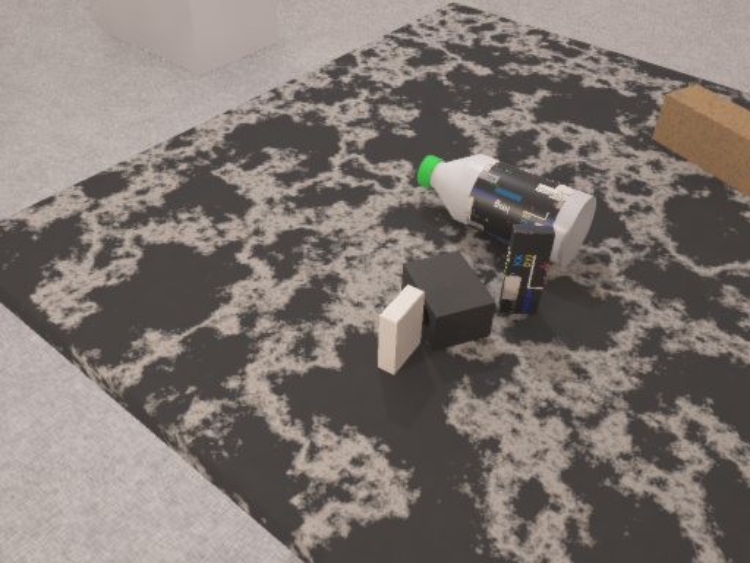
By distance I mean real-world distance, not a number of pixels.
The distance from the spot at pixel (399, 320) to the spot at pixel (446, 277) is 3 in.
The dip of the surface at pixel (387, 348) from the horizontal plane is 90 degrees.
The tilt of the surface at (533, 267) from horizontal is 90 degrees.
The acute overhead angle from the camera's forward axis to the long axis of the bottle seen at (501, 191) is 55 degrees.
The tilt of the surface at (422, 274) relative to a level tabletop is 1 degree.
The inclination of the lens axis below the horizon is 42 degrees.
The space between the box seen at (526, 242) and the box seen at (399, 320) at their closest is 3 in.
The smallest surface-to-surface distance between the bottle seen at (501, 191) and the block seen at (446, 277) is 2 in.
